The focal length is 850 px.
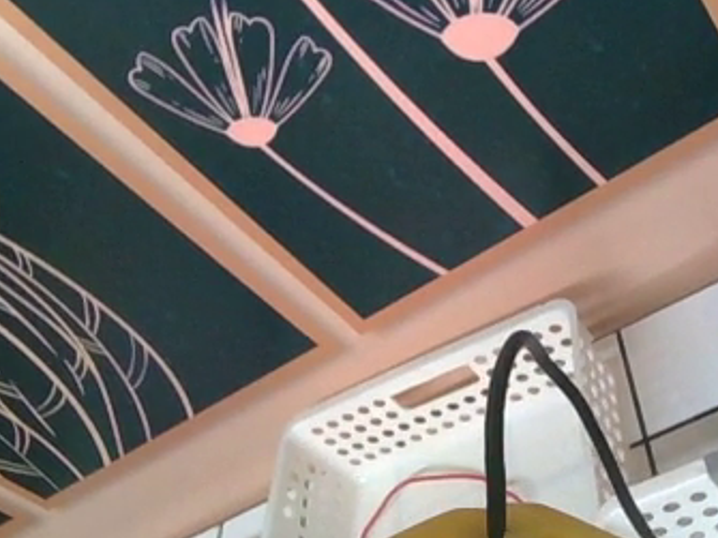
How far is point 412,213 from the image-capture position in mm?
560

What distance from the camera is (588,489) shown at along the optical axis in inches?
20.94

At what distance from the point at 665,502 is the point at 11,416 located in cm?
51.2

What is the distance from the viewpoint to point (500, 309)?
2.010 feet

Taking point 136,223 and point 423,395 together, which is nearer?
point 136,223

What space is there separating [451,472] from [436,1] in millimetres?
337

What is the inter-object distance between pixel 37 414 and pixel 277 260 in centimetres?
25.3

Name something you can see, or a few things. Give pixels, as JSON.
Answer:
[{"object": "black cable", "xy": [498, 438]}]

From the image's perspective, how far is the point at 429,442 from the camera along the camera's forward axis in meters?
0.639

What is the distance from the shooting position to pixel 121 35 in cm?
48.7

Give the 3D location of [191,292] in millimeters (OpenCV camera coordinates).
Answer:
(-114, 16, 612)

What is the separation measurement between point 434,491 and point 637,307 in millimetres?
201

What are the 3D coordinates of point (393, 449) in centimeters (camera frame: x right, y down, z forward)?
(2.8, 13.7, 65.3)

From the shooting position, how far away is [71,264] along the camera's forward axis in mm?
598

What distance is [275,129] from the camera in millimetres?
523

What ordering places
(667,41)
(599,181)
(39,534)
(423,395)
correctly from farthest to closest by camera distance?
(39,534) > (423,395) > (599,181) > (667,41)

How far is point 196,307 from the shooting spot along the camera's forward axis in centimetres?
62.1

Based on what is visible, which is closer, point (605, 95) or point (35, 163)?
point (605, 95)
